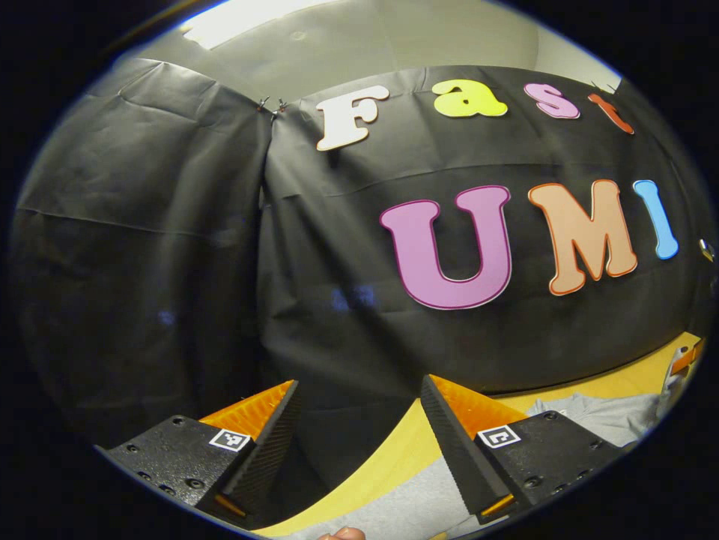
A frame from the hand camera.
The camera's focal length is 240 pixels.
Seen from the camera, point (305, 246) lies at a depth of 65.3 cm.
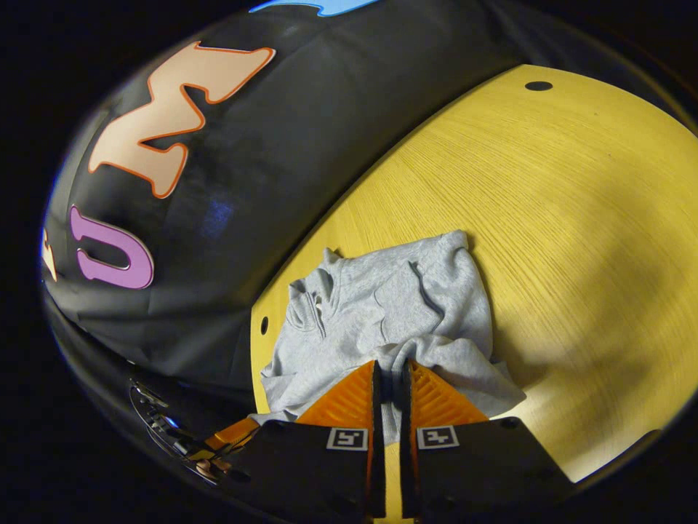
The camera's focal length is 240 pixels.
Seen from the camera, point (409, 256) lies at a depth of 25.0 cm.
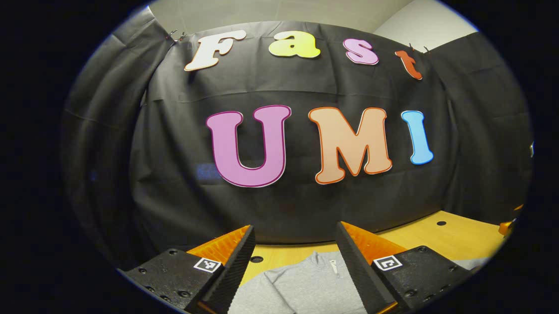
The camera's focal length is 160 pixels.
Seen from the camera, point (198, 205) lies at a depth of 56.6 cm.
